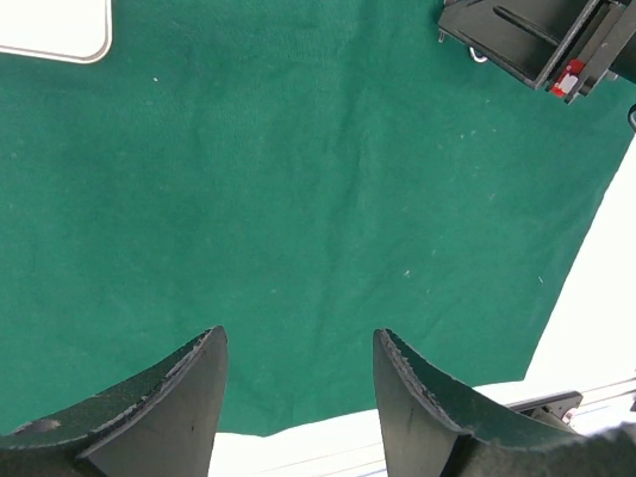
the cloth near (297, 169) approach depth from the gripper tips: 172 mm
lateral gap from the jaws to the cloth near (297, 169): 11 mm to the left
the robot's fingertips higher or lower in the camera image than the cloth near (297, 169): lower
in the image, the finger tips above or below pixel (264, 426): above
